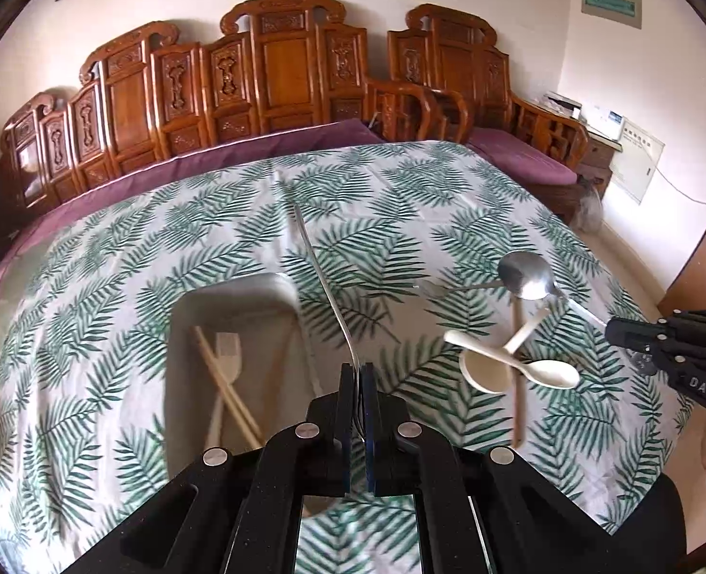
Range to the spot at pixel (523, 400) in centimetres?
23.3 cm

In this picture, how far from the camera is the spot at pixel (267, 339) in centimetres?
27.9 cm

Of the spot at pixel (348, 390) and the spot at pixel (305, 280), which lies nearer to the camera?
the spot at pixel (348, 390)

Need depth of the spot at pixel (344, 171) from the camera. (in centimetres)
54.0 cm

